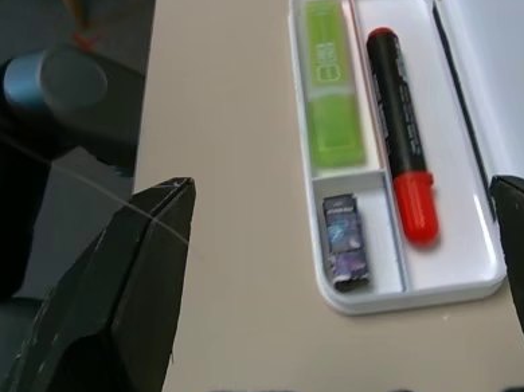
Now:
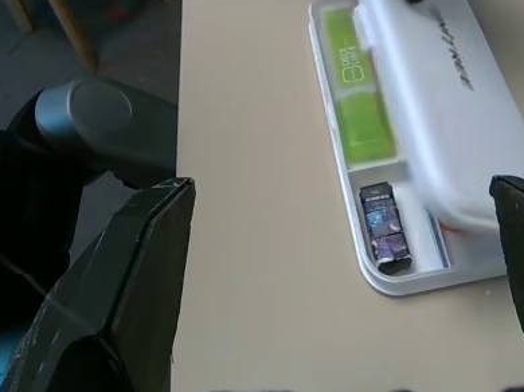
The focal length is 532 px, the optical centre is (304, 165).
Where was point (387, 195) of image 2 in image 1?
[351, 208]
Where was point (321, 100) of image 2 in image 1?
[294, 97]
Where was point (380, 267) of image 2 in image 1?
[337, 285]
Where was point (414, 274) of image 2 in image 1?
[371, 295]
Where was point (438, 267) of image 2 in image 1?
[396, 289]
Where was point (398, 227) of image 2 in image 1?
[358, 243]
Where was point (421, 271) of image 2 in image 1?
[378, 292]
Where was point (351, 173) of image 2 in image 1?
[316, 181]
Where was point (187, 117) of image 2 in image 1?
[151, 106]
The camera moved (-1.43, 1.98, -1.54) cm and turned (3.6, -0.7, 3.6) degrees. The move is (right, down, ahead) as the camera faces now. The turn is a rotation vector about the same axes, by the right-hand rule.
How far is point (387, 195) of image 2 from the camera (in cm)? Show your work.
Match in image 1: (351, 208)
Lens distortion: small
Without the rotation = (351, 208) rotated by (-3.6, 0.7, -3.6) degrees = (362, 239)
Parallax in y = 239 - 195 = 44 px
Pixels from centre = 239 - 165 = 74 px
Depth = (focal length * move down - pixels from centre * move ahead) / parallax = (532 * 1.98 - 74 * (-1.54)) / 44 = (1053.36 - (-113.96)) / 44 = 1167.32 / 44 = 26.5 cm
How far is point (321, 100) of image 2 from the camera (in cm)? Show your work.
Match in image 1: (294, 97)
Lens distortion: small
Without the rotation = (294, 97) rotated by (-3.6, 0.7, -3.6) degrees = (297, 131)
Parallax in y = 131 - 100 = 31 px
Pixels from centre = 131 - 165 = -34 px
Depth = (focal length * move down - pixels from centre * move ahead) / parallax = (532 * 1.98 - (-34) * (-1.54)) / 31 = (1053.36 - 52.36) / 31 = 1001 / 31 = 32.3 cm
